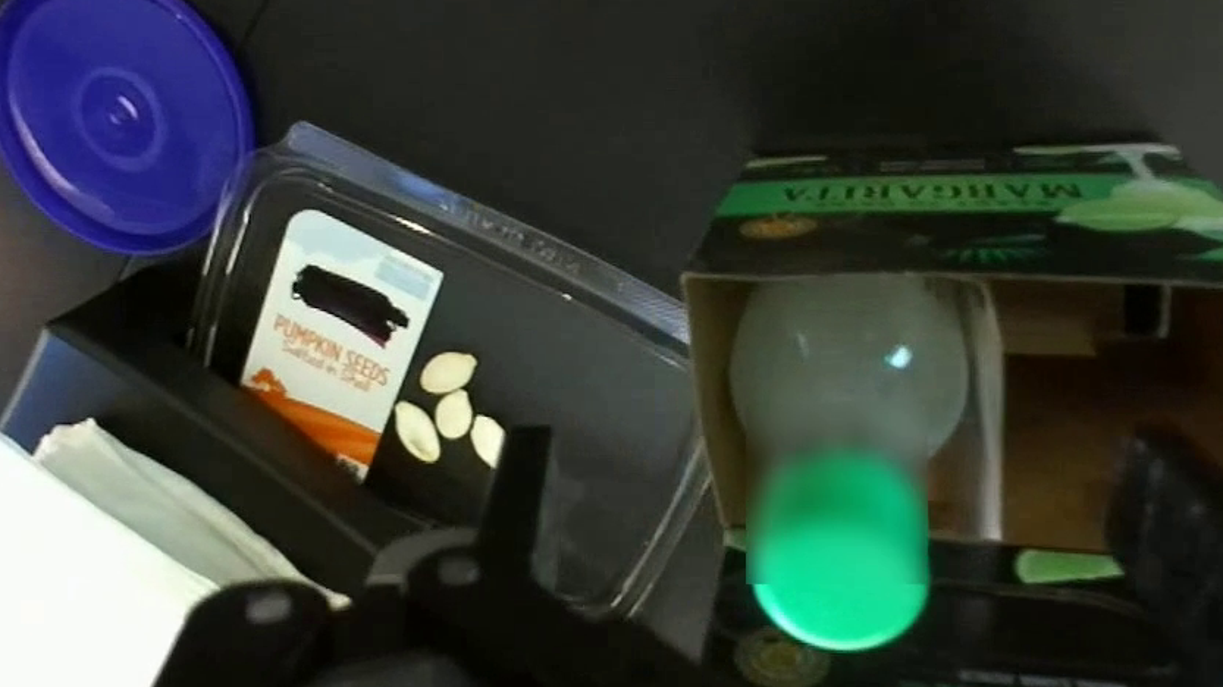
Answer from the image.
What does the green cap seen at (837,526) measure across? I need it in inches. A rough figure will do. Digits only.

1

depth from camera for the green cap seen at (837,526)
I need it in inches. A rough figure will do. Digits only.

6

